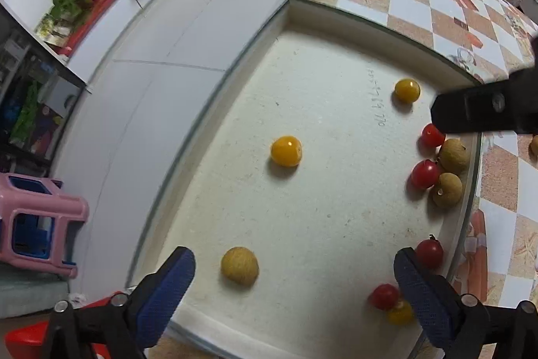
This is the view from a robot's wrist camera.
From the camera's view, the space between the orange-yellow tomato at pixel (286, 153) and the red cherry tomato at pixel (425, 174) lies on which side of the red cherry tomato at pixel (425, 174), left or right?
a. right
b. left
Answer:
b.
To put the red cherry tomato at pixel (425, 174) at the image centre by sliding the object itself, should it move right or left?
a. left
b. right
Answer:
a.
